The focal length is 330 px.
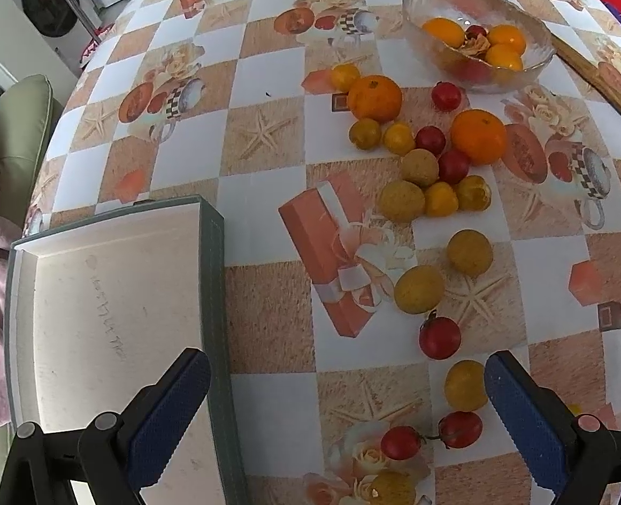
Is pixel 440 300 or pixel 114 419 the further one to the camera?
pixel 440 300

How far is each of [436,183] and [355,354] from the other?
0.362 feet

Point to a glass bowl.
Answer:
(535, 63)

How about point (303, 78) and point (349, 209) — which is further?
point (303, 78)

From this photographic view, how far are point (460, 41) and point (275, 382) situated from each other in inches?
11.05

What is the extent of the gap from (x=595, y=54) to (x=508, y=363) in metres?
0.38

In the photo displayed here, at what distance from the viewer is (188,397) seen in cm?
9.3

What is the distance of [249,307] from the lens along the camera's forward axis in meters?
0.20

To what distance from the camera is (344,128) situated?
0.725ft

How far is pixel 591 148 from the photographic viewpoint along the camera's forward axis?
18.6 centimetres

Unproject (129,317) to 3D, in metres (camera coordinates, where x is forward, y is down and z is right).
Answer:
(0.199, 0.043, -0.125)

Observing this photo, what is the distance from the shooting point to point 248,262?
203 millimetres

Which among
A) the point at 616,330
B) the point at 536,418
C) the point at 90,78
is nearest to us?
the point at 536,418

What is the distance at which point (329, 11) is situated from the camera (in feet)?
0.88

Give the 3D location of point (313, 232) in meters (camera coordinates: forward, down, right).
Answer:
(0.201, -0.012, 0.002)

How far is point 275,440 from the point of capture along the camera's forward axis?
170 millimetres

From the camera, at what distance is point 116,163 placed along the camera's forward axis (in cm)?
25.1

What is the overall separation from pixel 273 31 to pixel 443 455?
0.37 meters
